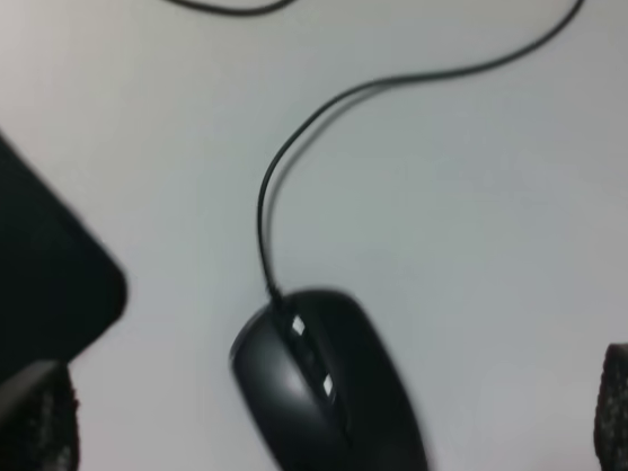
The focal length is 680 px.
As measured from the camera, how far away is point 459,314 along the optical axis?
0.299 m

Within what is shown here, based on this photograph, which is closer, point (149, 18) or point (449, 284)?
point (149, 18)

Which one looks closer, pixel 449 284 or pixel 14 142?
pixel 14 142

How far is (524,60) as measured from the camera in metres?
0.301

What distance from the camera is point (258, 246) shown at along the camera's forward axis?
0.282m

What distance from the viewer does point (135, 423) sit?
0.276m

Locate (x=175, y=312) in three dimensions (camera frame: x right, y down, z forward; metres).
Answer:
(-0.056, 0.031, 0.278)

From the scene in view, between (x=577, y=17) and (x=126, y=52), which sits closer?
(x=126, y=52)

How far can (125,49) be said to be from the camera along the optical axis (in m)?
0.273

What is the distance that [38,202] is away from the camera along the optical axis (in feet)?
0.877

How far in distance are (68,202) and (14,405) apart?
0.628ft

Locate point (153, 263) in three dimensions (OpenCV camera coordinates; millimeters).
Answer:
(-64, 11, 276)

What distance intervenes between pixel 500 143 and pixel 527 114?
0.018 metres

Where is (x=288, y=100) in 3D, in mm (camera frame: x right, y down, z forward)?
(-11, -56, 284)

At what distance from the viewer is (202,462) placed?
28.1 cm

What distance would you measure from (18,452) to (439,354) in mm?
230

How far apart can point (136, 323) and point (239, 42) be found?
0.121 meters

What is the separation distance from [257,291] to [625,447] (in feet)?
0.620

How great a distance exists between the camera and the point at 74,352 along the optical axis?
0.891 ft

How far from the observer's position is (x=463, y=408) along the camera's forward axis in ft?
0.985

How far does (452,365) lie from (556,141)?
0.358 feet
